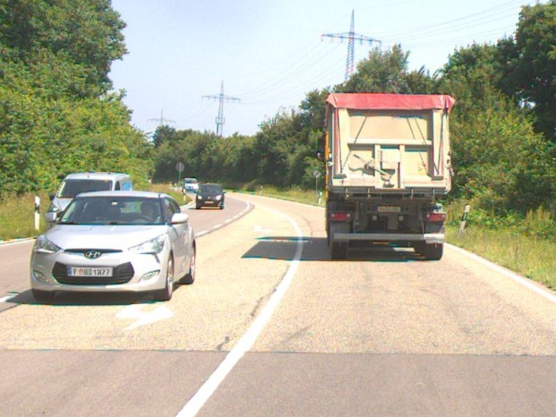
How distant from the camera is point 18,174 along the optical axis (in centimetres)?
5157

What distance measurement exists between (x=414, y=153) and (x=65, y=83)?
1936 inches

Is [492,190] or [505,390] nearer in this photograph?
[505,390]

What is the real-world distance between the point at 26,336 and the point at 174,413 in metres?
4.53

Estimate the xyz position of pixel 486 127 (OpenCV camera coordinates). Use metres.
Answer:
(11.20, -4.19, 63.53)

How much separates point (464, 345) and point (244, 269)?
10.6 meters

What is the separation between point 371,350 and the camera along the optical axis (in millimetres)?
11184

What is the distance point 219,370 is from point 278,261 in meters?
14.2

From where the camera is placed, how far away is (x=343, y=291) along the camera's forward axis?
56.9ft

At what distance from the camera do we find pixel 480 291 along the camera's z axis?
1751 centimetres

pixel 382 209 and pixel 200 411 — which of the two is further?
pixel 382 209

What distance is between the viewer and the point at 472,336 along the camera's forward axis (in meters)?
12.3

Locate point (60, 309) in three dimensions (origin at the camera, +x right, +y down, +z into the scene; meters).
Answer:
(-2.65, 1.18, 15.03)

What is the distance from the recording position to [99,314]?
14.4m

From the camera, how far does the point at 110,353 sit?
1114cm

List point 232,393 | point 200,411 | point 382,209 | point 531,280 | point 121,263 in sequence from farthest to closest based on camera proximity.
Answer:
point 382,209, point 531,280, point 121,263, point 232,393, point 200,411

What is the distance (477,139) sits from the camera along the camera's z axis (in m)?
62.6

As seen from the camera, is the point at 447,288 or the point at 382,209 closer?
the point at 447,288

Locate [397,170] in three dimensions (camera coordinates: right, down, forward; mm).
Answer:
(2409, -721, 23973)

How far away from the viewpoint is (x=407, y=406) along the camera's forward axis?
27.6 ft

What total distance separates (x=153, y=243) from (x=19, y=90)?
45108 mm

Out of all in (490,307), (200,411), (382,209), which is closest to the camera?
(200,411)

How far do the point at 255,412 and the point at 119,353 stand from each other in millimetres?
3115
